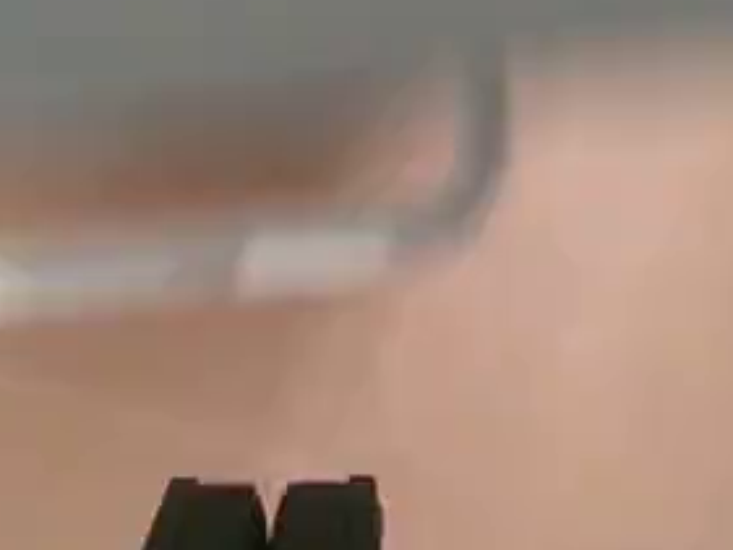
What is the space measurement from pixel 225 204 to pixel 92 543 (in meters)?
0.160

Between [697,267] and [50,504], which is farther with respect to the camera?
[50,504]

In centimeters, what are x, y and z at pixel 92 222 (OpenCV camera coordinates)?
(-11.0, -2.1, 40.3)

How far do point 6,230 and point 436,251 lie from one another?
17.5cm

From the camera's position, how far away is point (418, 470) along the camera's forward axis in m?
0.415

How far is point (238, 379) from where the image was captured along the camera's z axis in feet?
1.354

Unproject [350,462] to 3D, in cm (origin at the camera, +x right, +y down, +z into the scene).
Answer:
(-0.7, 7.6, 41.7)

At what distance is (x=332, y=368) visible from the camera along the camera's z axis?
408mm

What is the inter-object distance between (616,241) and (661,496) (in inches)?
4.15

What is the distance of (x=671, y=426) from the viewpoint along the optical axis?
403mm

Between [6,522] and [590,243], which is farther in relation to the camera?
[6,522]

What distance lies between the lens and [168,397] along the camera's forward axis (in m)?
0.417

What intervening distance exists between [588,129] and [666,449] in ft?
0.429

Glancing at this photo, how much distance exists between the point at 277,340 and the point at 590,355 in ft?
0.405

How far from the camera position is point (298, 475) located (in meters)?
0.420

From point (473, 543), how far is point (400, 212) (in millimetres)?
140

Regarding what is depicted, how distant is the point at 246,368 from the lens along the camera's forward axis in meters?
0.411

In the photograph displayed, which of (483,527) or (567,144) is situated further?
(483,527)

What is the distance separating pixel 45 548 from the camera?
0.437 meters

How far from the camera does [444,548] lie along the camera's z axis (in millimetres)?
422

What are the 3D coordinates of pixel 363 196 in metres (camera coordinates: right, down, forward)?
(-0.001, -0.031, 0.392)
